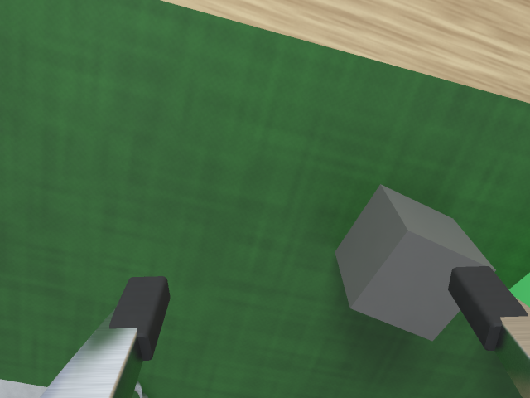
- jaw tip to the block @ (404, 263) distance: 55 millimetres.
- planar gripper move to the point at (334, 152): Right by 18 millimetres, then up by 10 millimetres.
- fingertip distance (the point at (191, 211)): 88 millimetres.
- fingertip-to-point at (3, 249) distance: 157 millimetres.
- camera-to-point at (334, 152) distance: 173 millimetres.
